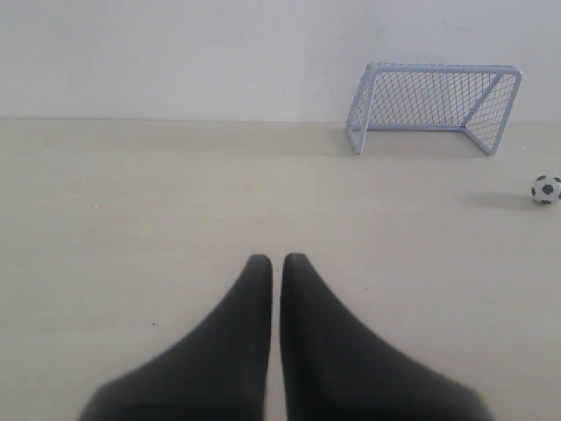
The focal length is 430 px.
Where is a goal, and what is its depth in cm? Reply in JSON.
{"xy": [434, 104], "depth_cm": 69.3}
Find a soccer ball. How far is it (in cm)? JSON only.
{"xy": [545, 190], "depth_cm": 50.6}
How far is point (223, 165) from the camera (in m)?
0.58
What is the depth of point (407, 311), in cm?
36.6
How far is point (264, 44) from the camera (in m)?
0.65
